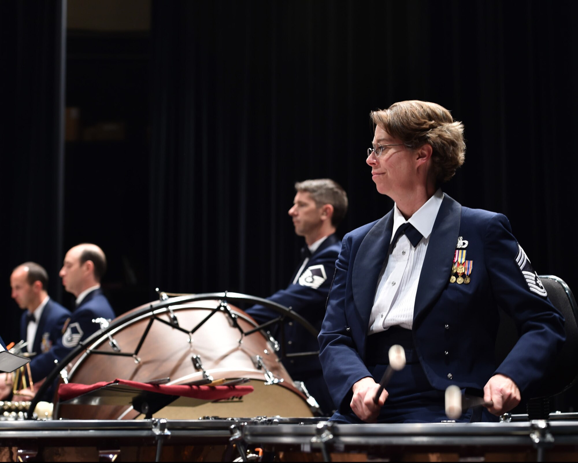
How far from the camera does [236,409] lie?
469 cm

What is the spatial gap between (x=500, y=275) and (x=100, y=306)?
5.34m

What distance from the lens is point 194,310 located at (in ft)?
16.4

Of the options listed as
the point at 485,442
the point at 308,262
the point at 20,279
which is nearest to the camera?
the point at 485,442

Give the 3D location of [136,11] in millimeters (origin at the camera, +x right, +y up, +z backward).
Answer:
(-1217, 1757, -10805)

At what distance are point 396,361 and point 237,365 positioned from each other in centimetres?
247

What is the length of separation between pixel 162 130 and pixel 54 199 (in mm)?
1084

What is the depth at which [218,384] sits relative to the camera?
4.00m

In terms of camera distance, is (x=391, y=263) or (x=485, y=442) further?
(x=391, y=263)

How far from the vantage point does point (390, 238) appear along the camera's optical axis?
3.35 metres

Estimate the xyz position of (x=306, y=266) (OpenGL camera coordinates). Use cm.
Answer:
(8, -17, -669)

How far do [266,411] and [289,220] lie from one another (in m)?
4.65

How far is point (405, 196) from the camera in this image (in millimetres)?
3354

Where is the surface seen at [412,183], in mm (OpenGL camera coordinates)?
(304, 120, -3342)

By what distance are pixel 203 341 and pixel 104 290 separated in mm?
5849

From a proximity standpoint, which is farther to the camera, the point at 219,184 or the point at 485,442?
the point at 219,184

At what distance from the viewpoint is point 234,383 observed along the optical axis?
3.87 meters

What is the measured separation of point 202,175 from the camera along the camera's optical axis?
960 centimetres

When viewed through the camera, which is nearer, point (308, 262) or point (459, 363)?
point (459, 363)

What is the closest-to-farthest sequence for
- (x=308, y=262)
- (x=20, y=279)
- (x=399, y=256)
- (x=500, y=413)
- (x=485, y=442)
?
(x=485, y=442)
(x=500, y=413)
(x=399, y=256)
(x=308, y=262)
(x=20, y=279)

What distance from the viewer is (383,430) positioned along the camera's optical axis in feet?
6.73

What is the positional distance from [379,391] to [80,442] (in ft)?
1.90

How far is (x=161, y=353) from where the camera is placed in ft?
15.3
